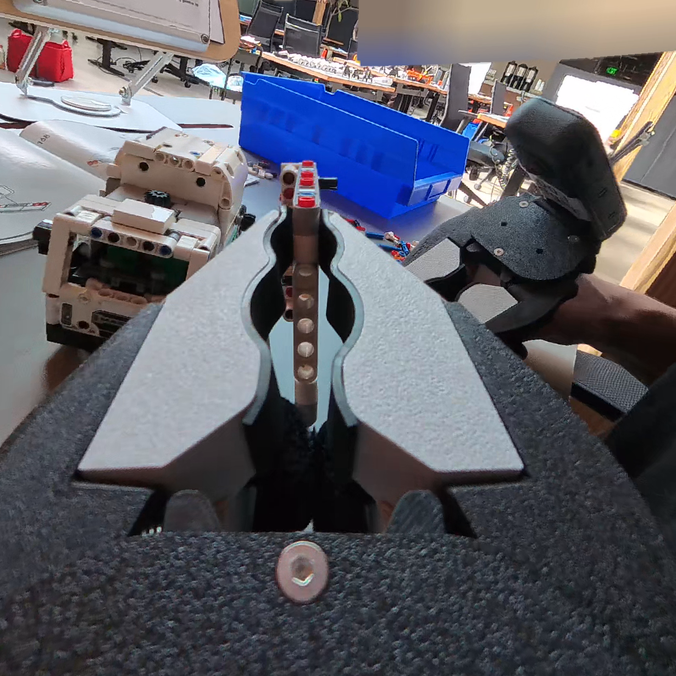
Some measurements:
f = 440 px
Could you figure out which of pixel 29,272 and pixel 341,68 is farther away?
Pixel 341,68

Depth estimate for pixel 466,412, please.
Roughly 0.077 m

Camera distance of pixel 322,193?
Roughly 0.551 m

Given 1 m, is pixel 201,121 nearer the camera than that?
Yes

Straight-line distance, pixel 341,68 to pixel 509,161?
Roughly 1.591 m

How far does pixel 363,193 sit from pixel 466,412?
Roughly 0.505 m

What's the distance to pixel 509,161 from the camera position?
Roughly 3.498 m

